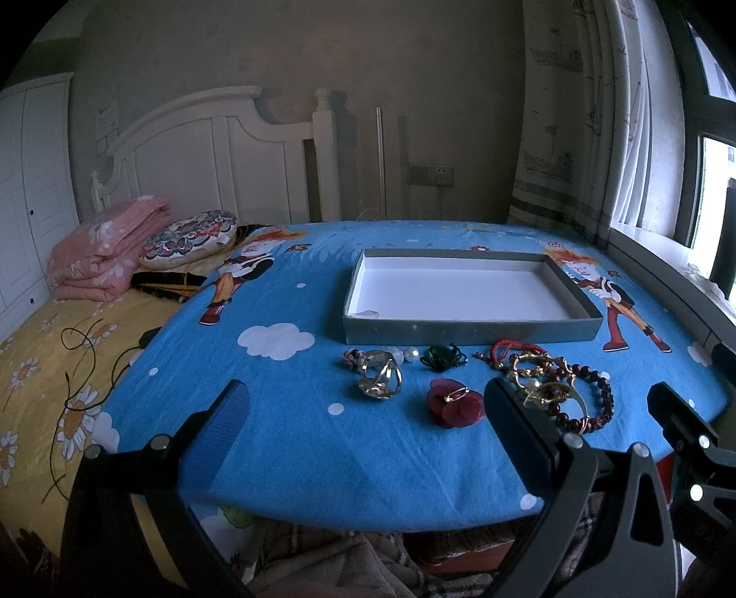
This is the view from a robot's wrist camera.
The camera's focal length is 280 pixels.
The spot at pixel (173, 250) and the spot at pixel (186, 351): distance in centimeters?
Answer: 59.5 centimetres
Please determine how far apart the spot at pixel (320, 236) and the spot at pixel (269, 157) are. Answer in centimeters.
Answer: 67.2 centimetres
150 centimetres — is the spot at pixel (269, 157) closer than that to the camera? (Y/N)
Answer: Y
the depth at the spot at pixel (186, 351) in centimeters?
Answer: 27.9 centimetres
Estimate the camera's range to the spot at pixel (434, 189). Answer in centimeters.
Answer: 101.6 centimetres
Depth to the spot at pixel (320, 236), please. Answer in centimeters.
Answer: 54.3 centimetres
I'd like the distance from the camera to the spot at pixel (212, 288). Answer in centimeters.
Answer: 39.8 centimetres
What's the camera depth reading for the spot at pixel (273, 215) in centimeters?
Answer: 109.1 centimetres
